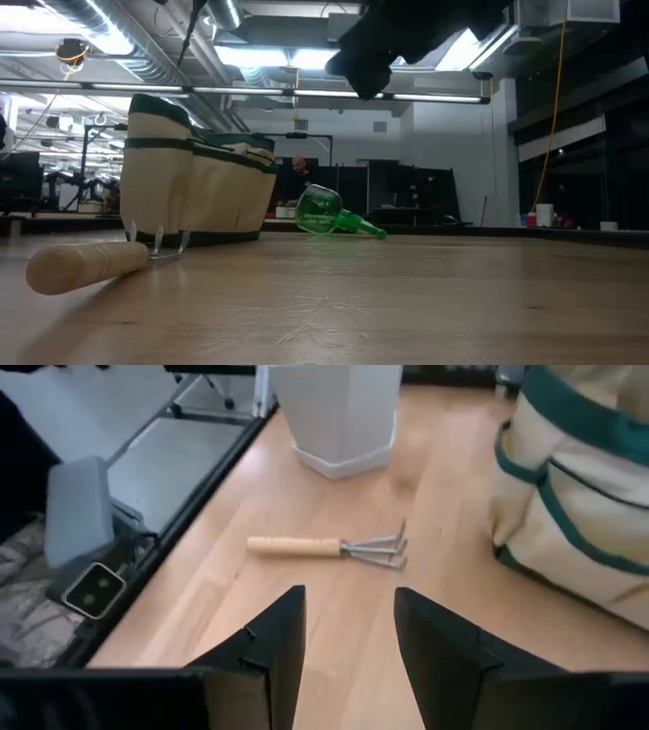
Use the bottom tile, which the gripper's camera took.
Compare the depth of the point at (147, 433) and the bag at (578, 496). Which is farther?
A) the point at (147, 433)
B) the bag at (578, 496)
A
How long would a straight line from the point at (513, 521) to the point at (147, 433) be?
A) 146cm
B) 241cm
B
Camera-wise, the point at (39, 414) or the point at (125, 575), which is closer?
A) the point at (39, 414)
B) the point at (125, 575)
B
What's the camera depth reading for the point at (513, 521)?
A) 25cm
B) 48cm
A
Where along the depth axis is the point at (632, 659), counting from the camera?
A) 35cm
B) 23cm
B
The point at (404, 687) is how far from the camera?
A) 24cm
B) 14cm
A
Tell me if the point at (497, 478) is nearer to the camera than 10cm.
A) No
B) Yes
A
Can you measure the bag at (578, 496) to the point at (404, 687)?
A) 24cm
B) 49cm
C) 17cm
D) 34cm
C
